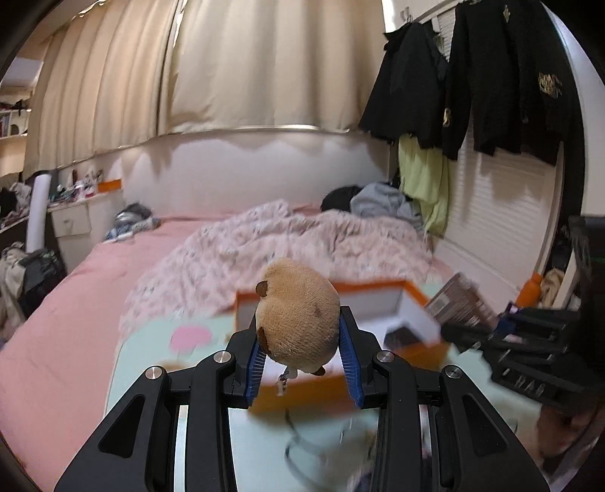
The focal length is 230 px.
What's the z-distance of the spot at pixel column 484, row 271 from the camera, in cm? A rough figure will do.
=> It's roughly 74 centimetres from the lens.
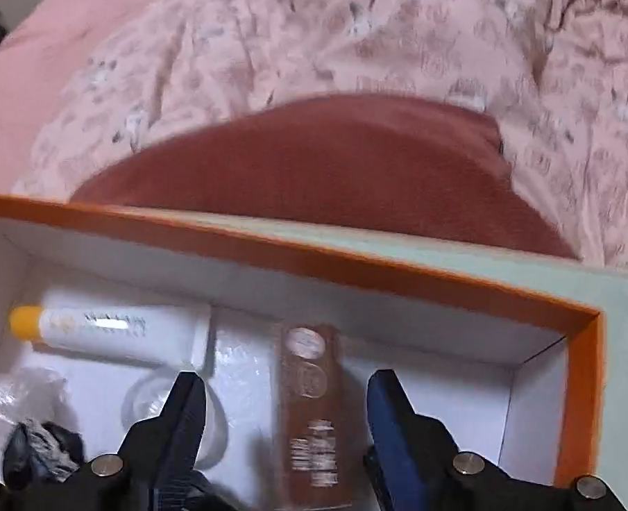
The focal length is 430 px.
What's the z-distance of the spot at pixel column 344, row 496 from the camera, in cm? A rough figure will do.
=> It's roughly 11 centimetres from the lens.
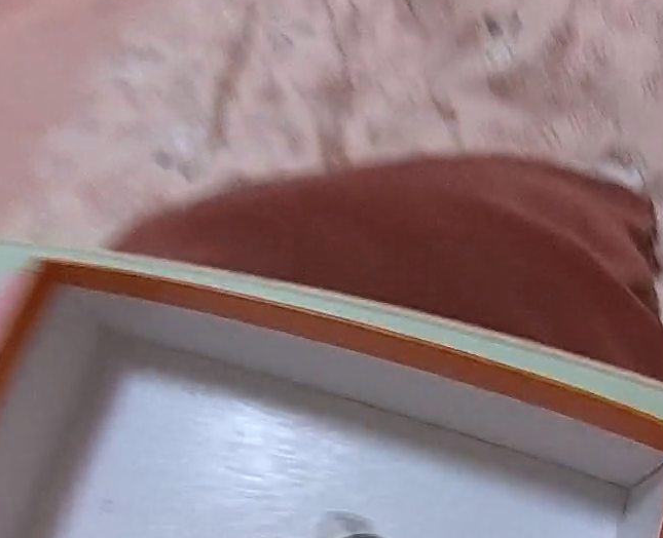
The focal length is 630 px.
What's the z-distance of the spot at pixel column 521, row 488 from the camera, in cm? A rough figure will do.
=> It's roughly 22 centimetres from the lens.
